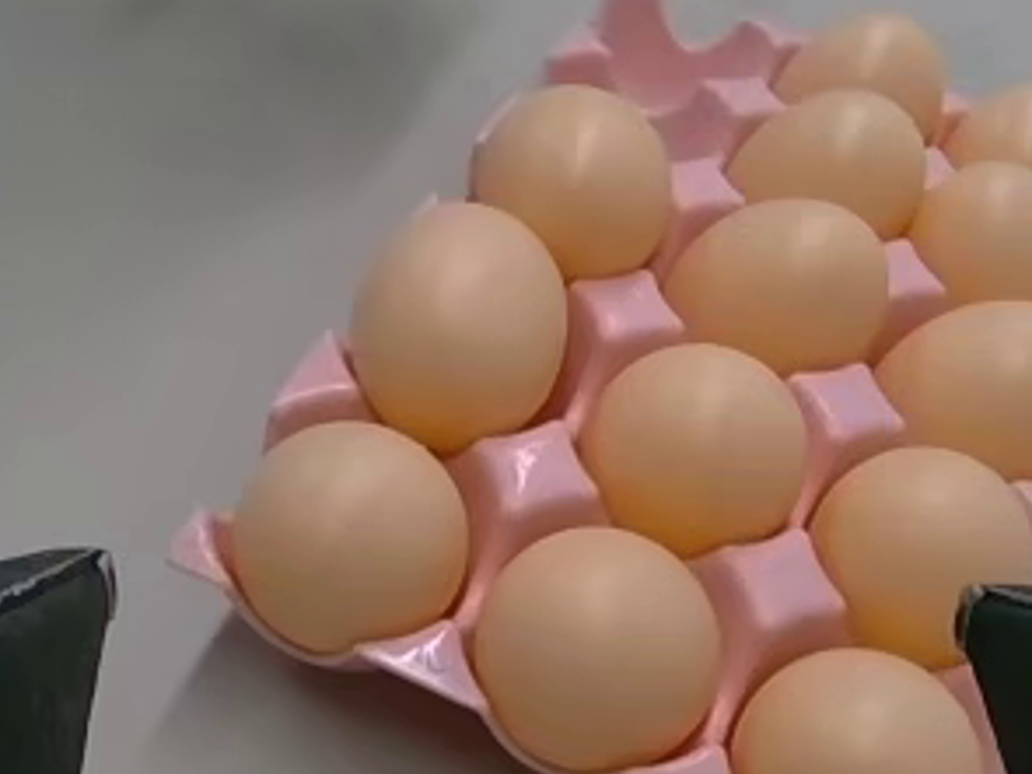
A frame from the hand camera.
Question: Quick check: width of the egg seen at (x=592, y=632)?
Answer: 3.9 cm.

Question: Quick one: depth of the egg seen at (x=592, y=632)?
Answer: 21.0 cm.

